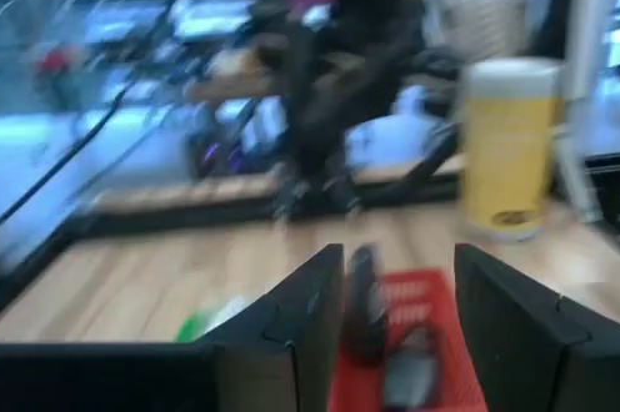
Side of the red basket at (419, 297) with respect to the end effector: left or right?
right

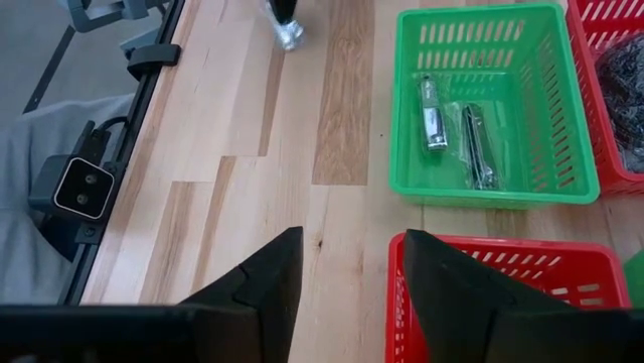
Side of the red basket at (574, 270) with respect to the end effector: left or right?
right

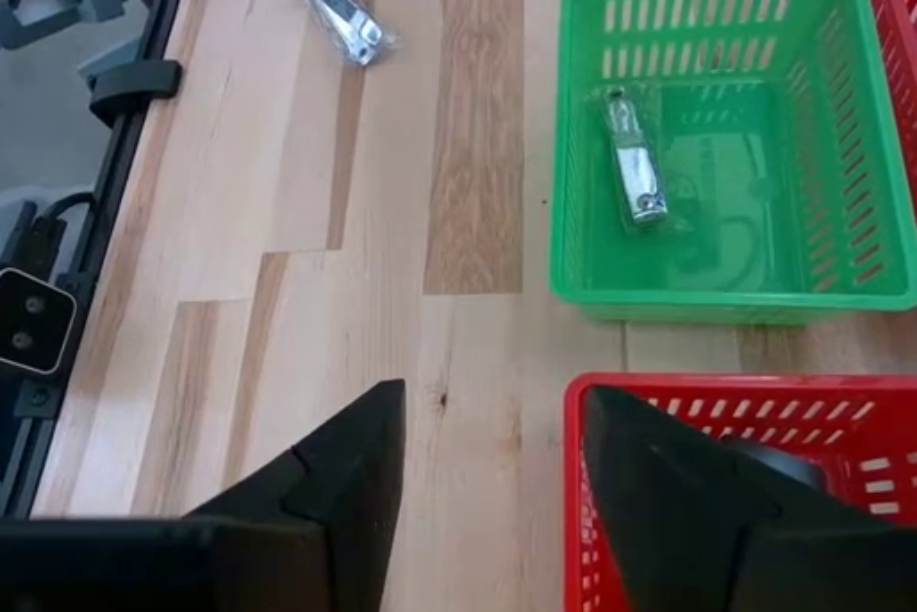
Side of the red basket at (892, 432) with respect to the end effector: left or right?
right

